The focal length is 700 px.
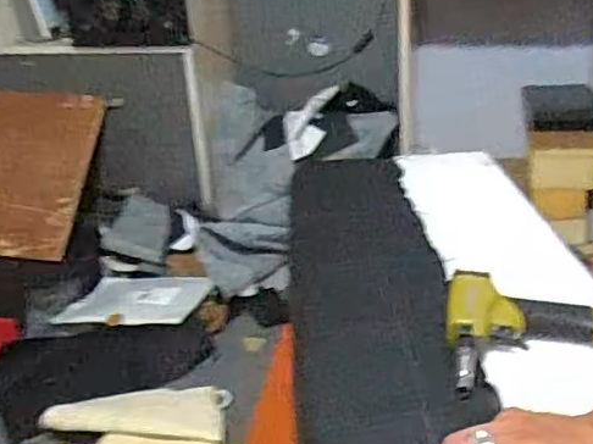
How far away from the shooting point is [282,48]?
1.894 metres

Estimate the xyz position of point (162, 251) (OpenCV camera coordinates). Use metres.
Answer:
(-0.308, 0.068, 1.654)

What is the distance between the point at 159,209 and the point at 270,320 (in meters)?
0.435

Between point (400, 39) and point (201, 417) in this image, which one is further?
point (400, 39)

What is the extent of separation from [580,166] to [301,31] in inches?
32.00

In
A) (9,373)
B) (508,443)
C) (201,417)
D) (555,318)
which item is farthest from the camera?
(9,373)

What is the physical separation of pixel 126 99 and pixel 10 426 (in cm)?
83.6

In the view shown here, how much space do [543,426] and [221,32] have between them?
1485 millimetres

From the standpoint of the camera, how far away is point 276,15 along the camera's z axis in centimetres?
182.6

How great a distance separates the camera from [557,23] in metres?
1.789

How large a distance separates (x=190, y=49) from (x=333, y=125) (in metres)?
0.400

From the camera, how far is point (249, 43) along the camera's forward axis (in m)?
1.851

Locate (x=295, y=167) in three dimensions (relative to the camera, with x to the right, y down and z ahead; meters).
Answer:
(-0.001, -0.131, 1.688)

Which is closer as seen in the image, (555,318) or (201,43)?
(555,318)

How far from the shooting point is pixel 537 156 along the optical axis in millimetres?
1594

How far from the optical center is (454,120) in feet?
6.871

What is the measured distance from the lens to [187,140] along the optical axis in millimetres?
1847

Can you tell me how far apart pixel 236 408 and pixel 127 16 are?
1.014 m

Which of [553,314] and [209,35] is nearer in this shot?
[553,314]

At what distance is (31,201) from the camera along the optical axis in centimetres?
167.1

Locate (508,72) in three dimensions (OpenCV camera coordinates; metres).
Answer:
(0.597, -0.422, 1.932)

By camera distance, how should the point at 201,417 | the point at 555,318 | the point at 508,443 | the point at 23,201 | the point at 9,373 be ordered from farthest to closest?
1. the point at 23,201
2. the point at 9,373
3. the point at 201,417
4. the point at 555,318
5. the point at 508,443

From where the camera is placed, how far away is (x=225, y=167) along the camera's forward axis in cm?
172.3
